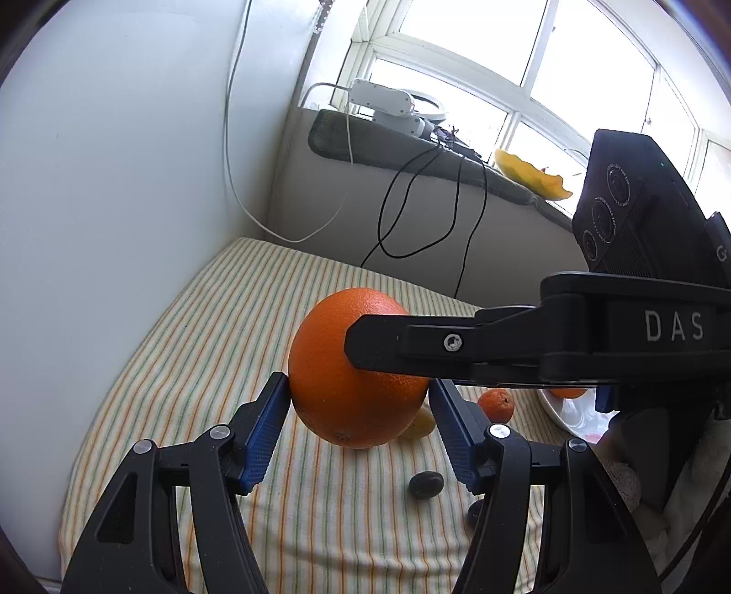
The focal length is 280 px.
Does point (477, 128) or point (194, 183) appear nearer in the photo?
point (194, 183)

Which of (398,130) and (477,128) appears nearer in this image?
(398,130)

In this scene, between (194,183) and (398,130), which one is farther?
(398,130)

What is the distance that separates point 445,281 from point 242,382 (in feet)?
1.505

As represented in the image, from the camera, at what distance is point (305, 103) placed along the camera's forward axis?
1.280 ft

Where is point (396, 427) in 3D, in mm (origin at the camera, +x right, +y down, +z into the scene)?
(14, 48, 101)

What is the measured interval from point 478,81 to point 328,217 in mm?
1043

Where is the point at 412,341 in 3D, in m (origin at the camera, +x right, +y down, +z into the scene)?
(0.015, 0.011, 0.078)

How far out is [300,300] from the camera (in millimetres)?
300

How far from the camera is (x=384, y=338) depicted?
87 millimetres

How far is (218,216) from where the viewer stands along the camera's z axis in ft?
0.961

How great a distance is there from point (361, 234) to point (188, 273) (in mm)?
312

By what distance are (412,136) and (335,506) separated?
505mm

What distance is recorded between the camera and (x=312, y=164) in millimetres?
436

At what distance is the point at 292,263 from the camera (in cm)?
34.9

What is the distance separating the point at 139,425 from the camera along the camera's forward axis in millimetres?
140

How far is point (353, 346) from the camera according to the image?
3.65 inches

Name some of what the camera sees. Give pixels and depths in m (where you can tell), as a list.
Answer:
- white bowl [562, 414]
- striped cloth [205, 347]: 0.216 m
- dark fruit [426, 484]: 0.160 m
- big orange [338, 389]: 0.096 m
